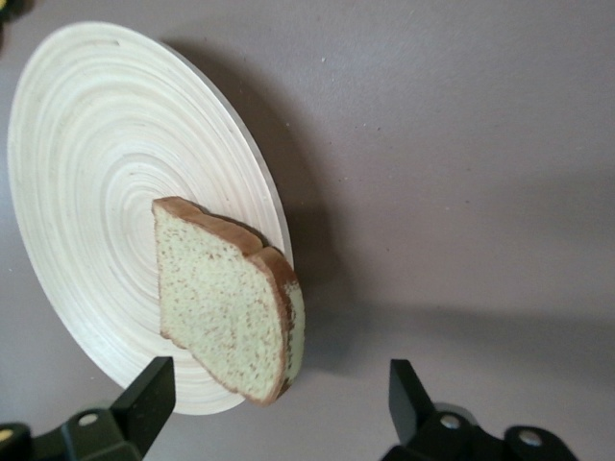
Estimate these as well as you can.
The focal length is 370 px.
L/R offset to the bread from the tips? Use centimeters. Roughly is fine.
left: 4
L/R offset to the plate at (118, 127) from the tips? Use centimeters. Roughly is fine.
left: 14
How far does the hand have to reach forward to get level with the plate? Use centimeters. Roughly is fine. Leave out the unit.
14
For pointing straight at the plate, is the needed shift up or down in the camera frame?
up
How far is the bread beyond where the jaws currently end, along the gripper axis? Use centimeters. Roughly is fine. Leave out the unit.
7
